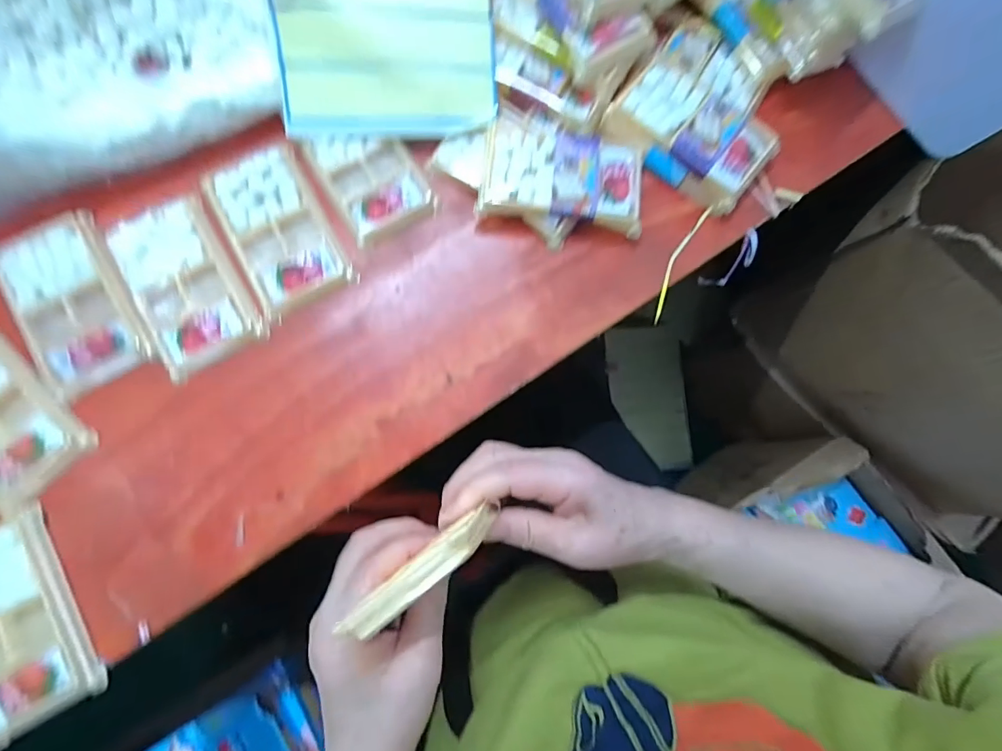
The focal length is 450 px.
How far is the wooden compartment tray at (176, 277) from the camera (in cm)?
35.9
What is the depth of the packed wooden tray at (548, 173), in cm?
38.4
